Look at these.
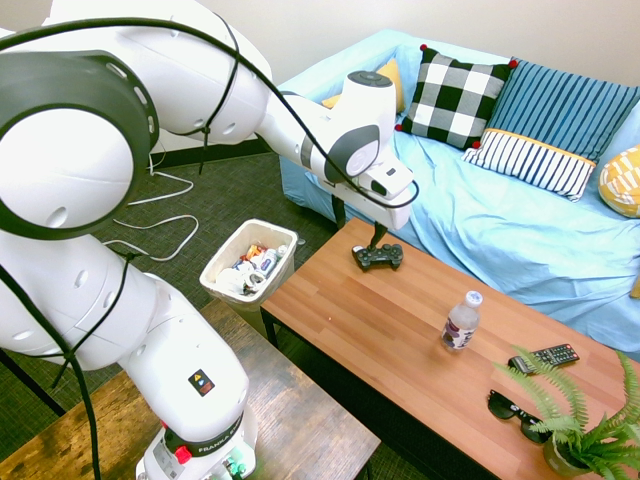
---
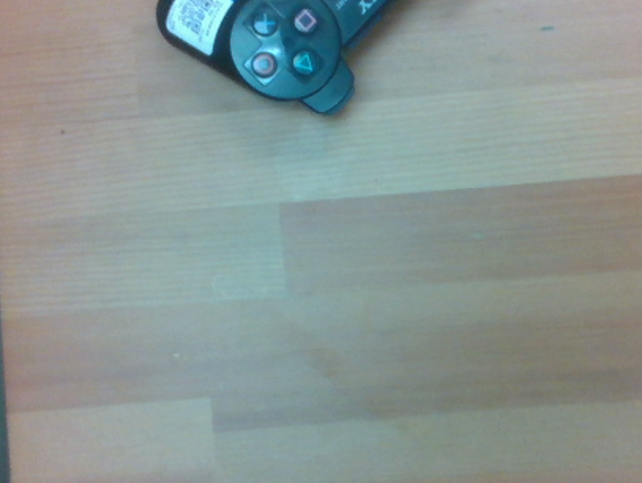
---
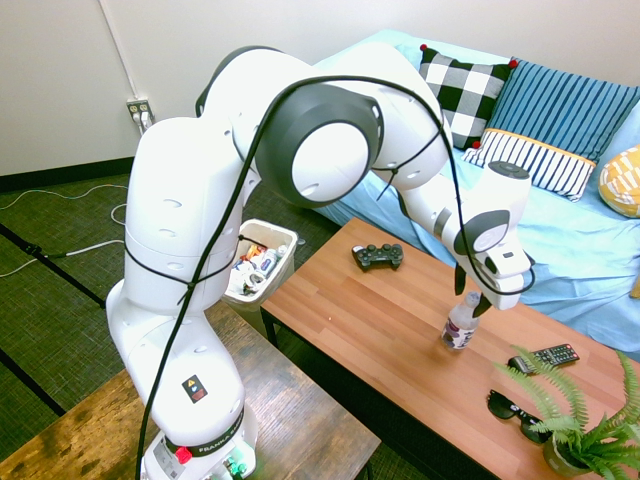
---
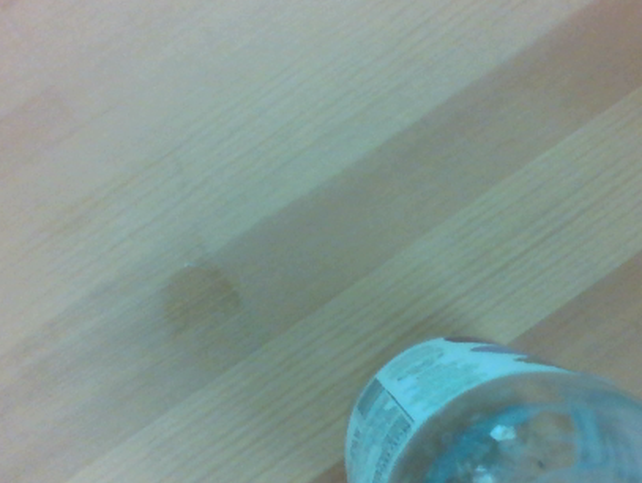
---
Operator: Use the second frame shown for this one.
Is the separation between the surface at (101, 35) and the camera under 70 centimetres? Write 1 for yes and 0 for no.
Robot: 1
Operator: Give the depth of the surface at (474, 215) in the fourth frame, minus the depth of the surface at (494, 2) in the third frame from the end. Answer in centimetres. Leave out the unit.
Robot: -13.0
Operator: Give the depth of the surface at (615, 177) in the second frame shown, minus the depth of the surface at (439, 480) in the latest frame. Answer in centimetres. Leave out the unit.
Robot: 24.9
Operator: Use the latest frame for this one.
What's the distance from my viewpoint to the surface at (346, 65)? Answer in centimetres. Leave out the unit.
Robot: 31.1
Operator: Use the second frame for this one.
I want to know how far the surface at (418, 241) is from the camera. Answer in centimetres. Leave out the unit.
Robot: 43.9
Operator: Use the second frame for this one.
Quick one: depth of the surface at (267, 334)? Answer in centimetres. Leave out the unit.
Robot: 44.2
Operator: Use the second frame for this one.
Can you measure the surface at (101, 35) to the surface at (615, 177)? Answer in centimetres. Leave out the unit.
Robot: 24.7
